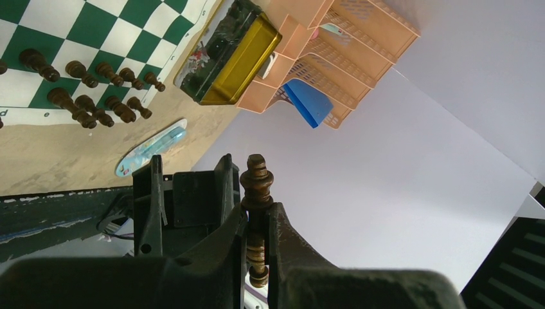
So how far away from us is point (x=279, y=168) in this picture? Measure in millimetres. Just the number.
919
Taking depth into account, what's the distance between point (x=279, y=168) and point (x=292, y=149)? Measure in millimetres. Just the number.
75
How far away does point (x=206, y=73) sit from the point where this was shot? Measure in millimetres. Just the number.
412
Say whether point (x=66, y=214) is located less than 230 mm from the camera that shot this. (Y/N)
N
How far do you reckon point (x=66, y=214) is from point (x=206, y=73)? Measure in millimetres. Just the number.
309
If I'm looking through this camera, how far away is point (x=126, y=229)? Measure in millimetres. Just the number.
662
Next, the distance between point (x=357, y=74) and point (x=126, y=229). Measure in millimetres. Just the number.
734
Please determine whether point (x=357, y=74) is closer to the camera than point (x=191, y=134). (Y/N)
N
